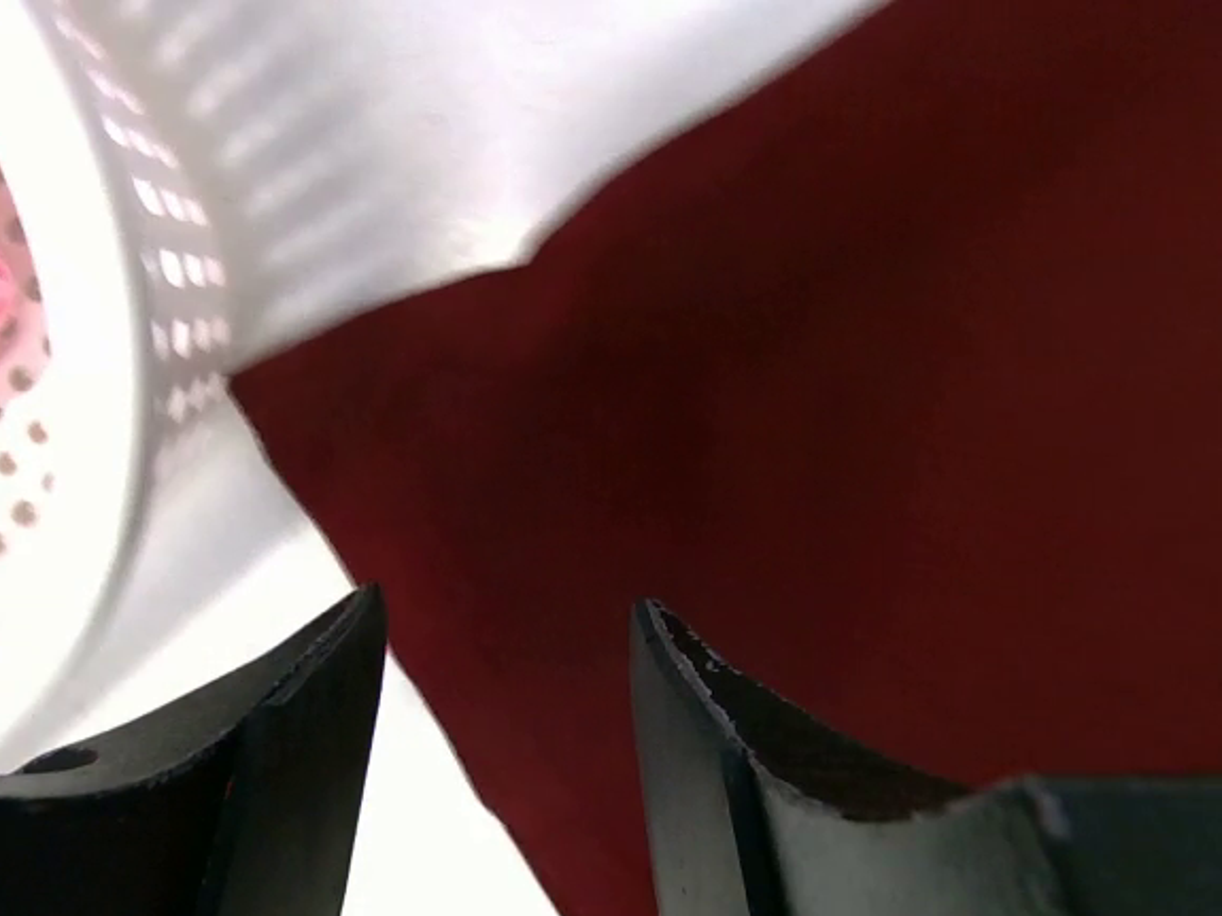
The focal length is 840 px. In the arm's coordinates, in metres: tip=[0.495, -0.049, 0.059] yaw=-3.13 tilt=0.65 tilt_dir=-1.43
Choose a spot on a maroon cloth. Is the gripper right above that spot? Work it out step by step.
Maroon cloth: at (855, 383)
Spot straight below the gripper: (532, 550)
Gap right in the image ≈ 0.067 m
Gap up in the image ≈ 0.039 m
Image right, in the arm's axes = (cos(yaw), sin(yaw)) = (cos(-3.13), sin(-3.13)) = (-1.000, -0.012)
Image up, in the arm's axes = (-sin(yaw), cos(yaw)) = (0.012, -1.000)
Move = gap right * image right + gap up * image up = 0.067 * (-1.000, -0.012) + 0.039 * (0.012, -1.000) = (-0.067, -0.040) m
Goal = tip + move = (0.495, -0.049) + (-0.067, -0.040) = (0.428, -0.089) m
Length of the move = sqrt((-0.067)^2 + (-0.040)^2) = 0.078 m
Lined up (within 0.02 m)? 0.078 >= 0.02, so no
